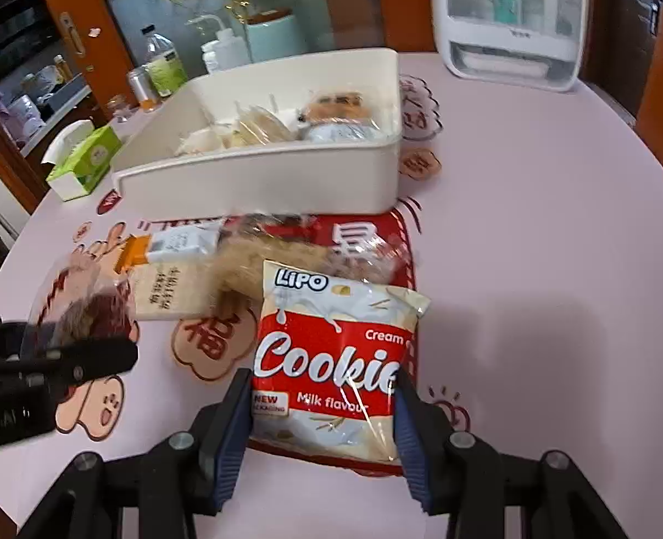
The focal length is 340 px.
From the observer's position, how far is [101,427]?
21.7cm

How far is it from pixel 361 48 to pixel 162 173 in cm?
57.0

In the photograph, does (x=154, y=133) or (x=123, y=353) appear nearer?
(x=123, y=353)

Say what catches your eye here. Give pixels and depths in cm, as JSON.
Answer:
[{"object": "cookie pack", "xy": [336, 361], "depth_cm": 11.0}]

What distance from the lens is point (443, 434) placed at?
3.05 inches

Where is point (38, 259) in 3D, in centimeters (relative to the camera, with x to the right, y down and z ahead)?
(-47.1, -2.4, 38.8)

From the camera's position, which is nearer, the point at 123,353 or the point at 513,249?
the point at 123,353

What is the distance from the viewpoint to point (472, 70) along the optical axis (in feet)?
1.491

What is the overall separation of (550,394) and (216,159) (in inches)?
12.59

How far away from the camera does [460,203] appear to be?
0.994ft

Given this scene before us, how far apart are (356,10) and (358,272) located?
2.070 feet

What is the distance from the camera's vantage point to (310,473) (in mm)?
185

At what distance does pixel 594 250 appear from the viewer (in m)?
0.247

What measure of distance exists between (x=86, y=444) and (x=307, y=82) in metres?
0.503

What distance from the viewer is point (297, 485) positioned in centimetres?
18.1

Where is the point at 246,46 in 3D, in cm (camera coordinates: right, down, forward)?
(-15.9, -43.5, 53.1)

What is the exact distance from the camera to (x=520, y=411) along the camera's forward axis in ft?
0.609

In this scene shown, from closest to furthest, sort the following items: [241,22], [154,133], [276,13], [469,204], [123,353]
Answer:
[123,353], [469,204], [154,133], [276,13], [241,22]
